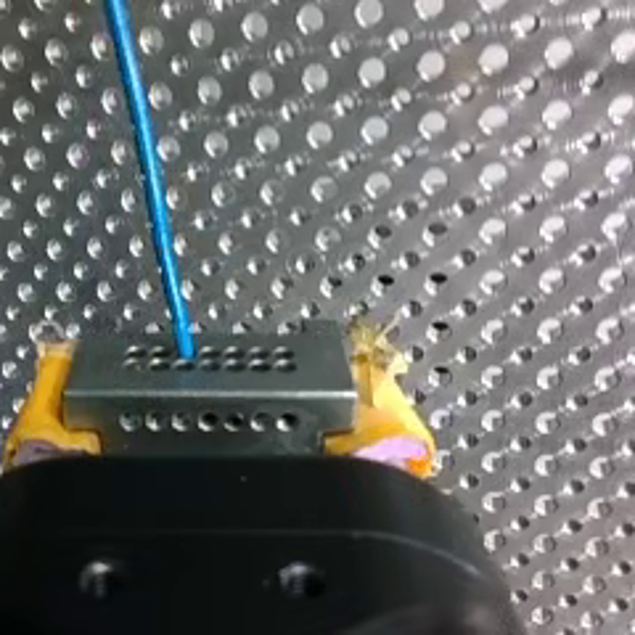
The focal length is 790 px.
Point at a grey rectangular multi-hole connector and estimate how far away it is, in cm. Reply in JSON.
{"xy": [250, 400], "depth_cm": 11.6}
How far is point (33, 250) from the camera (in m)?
0.353
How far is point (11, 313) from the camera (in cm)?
37.4
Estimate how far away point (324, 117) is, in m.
0.291
